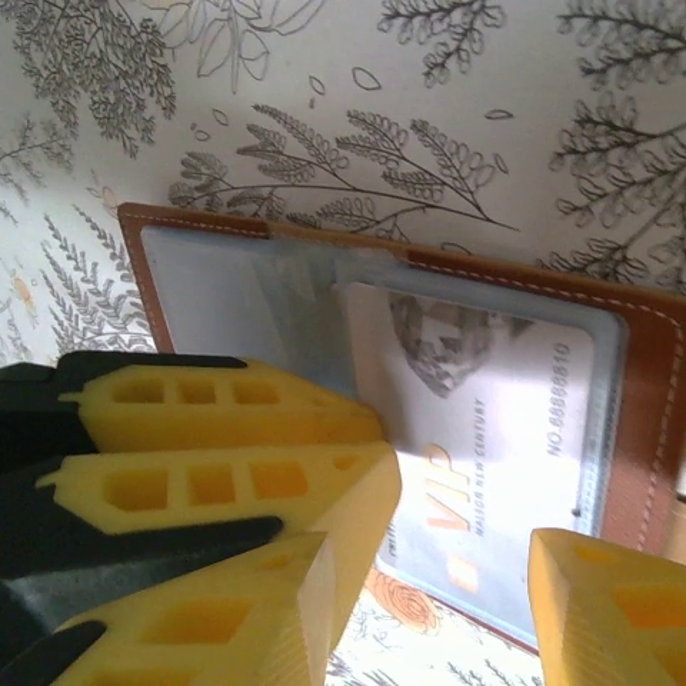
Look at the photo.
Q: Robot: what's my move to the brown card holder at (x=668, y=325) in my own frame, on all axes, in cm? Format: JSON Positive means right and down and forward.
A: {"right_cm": 3.8, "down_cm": -3.6, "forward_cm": 1.3}
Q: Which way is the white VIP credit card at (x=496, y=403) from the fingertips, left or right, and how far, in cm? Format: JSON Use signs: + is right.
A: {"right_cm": 1.3}
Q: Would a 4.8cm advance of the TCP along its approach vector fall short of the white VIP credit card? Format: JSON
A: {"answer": false}
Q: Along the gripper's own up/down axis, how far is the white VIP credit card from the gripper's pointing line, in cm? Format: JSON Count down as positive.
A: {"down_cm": -1.3}
